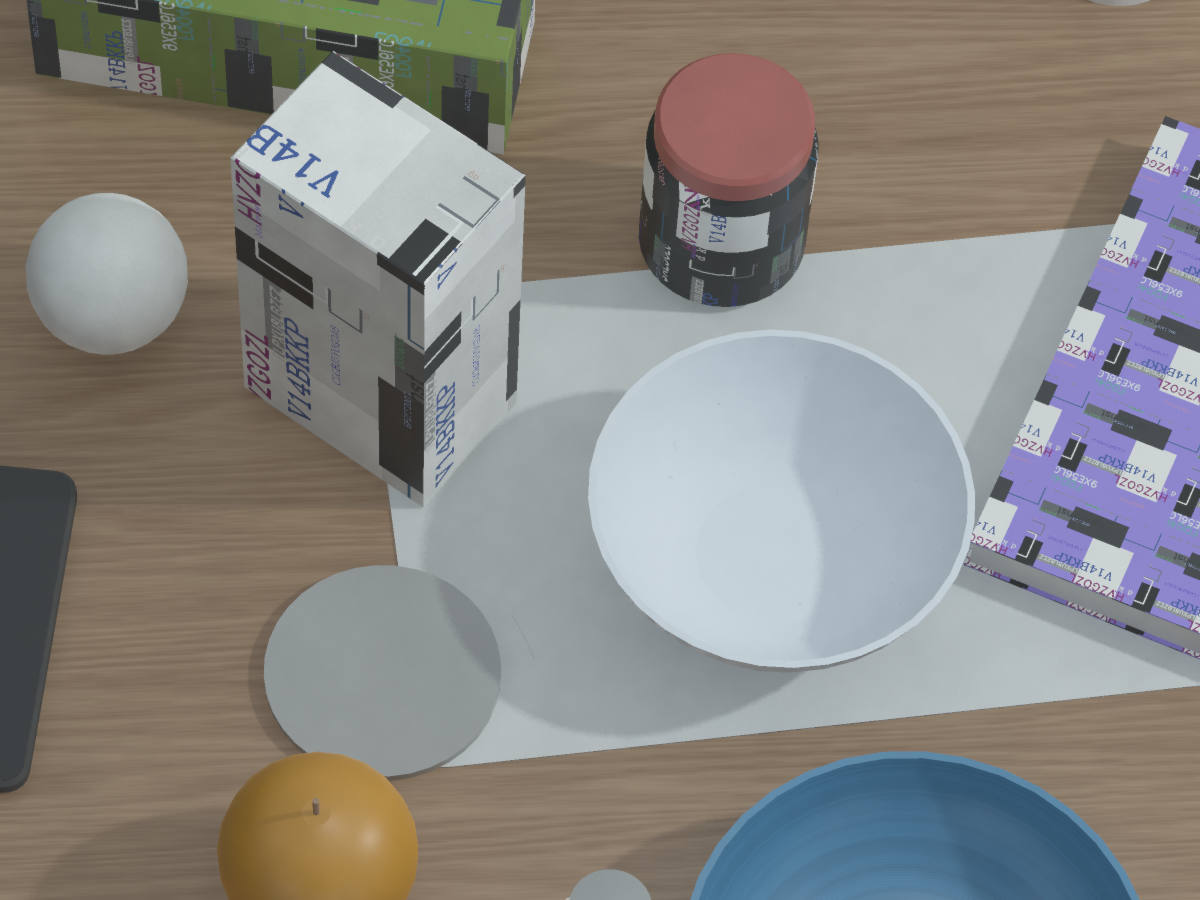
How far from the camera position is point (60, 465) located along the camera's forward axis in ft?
6.133

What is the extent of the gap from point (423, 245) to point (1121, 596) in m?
0.328

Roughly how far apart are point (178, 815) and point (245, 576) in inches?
4.32

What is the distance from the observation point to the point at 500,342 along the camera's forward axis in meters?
1.829

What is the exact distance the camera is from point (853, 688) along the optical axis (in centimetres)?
183.0

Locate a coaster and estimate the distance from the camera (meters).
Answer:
(383,670), 1.822 meters

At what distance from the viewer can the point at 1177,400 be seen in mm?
1879

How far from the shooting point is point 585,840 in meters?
1.793

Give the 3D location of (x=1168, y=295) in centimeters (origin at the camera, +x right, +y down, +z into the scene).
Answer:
(23.8, -6.5, 190.5)

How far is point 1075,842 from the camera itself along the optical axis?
175.9cm

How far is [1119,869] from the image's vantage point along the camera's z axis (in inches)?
68.68

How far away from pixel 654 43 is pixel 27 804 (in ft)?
1.470

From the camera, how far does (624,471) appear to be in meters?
1.841

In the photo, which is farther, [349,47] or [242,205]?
[349,47]

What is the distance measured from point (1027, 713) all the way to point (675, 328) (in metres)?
0.227

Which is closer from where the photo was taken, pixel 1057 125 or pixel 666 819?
pixel 666 819

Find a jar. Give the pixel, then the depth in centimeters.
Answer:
[728, 180], 183.6 centimeters

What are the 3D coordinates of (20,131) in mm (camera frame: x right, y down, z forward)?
(-249, -137, 1951)
